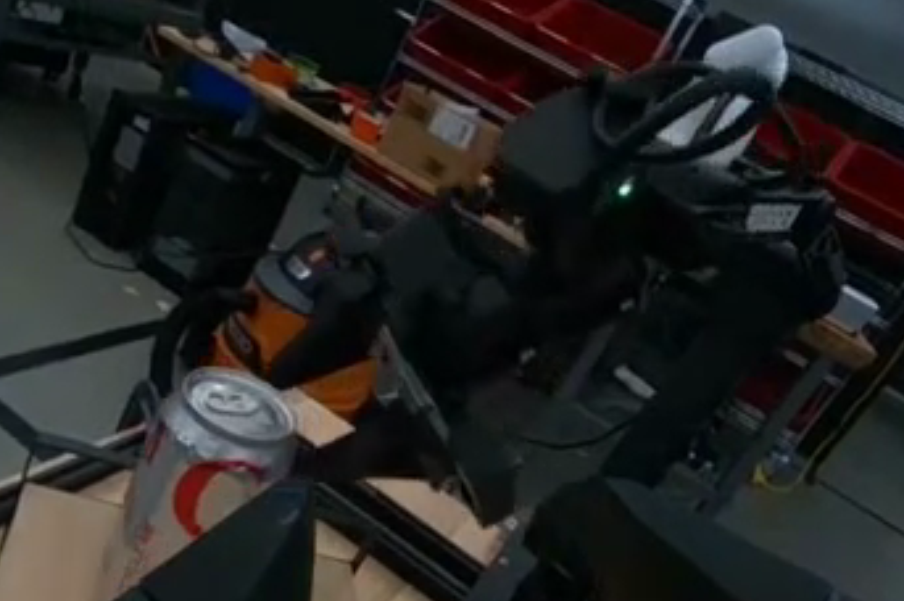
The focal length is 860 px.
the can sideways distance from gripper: 3 inches left
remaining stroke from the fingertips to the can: 9 inches
